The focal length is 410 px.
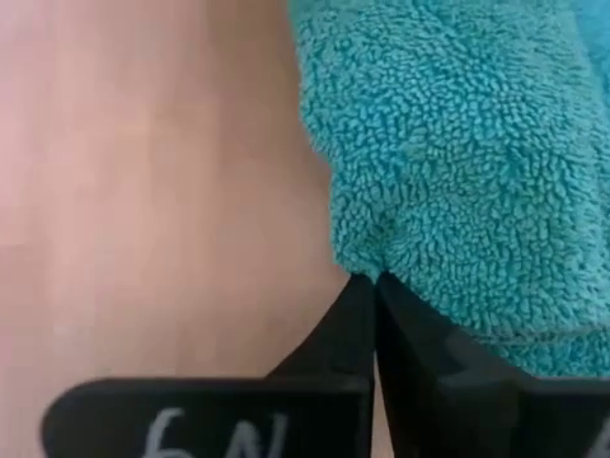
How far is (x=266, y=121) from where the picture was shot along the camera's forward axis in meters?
0.123

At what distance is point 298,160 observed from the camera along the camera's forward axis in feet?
0.394

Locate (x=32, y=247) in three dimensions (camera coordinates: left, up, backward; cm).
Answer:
(7.6, -0.5, -12.2)

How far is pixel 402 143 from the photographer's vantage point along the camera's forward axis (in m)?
0.103

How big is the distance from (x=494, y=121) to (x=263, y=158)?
6.3 cm

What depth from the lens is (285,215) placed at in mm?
118

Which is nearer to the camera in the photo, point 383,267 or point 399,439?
point 399,439

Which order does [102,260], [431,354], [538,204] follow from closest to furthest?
[431,354] < [538,204] < [102,260]

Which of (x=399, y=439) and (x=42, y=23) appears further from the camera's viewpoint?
(x=42, y=23)

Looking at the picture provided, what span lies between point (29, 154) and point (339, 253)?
0.095 m

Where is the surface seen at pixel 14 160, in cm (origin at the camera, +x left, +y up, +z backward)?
(8.4, 2.0, -12.7)

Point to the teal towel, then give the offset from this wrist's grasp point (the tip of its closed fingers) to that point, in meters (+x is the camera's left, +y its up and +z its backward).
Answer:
(362, 256), offset (0.005, 0.011, -0.002)

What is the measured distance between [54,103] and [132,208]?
41 millimetres

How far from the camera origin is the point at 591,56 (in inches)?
4.67

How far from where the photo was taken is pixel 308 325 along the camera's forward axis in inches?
4.42

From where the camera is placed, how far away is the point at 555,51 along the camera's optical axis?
0.356 feet

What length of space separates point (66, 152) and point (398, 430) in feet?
0.383

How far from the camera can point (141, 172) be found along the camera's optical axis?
0.123 metres
